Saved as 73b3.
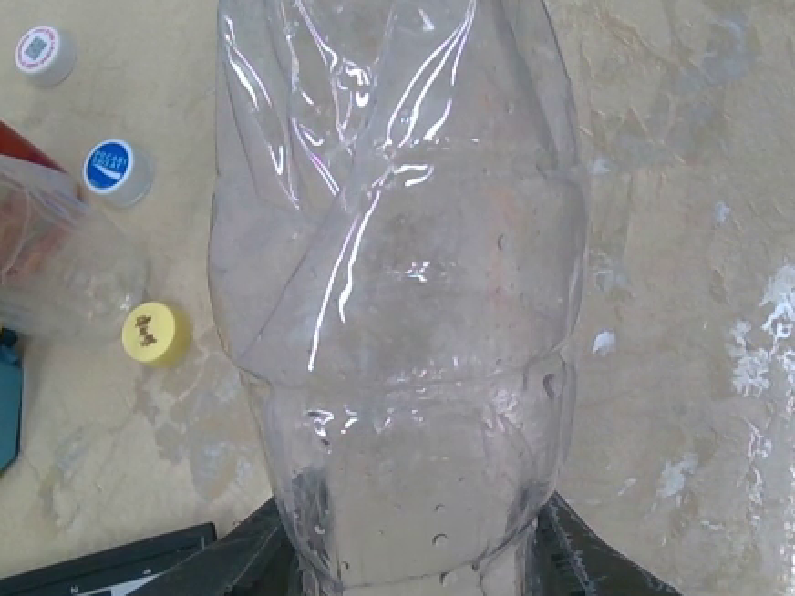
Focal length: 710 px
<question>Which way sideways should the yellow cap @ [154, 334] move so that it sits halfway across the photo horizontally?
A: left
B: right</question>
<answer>B</answer>
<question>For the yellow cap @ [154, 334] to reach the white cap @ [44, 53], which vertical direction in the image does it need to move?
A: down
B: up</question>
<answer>B</answer>
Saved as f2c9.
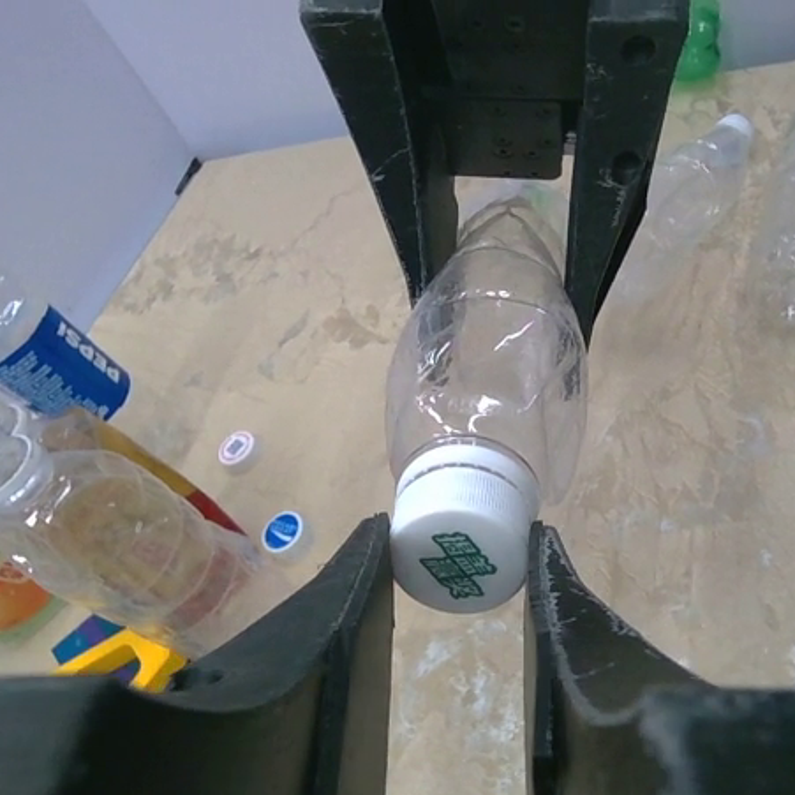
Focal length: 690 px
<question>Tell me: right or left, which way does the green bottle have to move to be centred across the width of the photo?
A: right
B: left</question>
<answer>B</answer>
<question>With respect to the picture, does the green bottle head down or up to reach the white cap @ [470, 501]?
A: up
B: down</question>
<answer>B</answer>
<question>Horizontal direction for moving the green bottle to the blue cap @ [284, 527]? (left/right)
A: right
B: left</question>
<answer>B</answer>
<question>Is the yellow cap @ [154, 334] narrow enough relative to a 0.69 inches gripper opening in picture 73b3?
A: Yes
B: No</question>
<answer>B</answer>
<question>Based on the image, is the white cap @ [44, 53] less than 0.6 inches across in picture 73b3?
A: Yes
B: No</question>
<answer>B</answer>
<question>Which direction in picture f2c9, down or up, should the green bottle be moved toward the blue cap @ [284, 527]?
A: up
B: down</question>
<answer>B</answer>
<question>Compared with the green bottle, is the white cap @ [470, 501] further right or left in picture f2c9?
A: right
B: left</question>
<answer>B</answer>
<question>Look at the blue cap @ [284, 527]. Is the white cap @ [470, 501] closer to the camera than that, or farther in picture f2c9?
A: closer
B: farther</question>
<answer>A</answer>
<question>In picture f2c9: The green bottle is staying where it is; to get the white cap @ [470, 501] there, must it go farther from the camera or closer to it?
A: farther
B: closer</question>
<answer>A</answer>
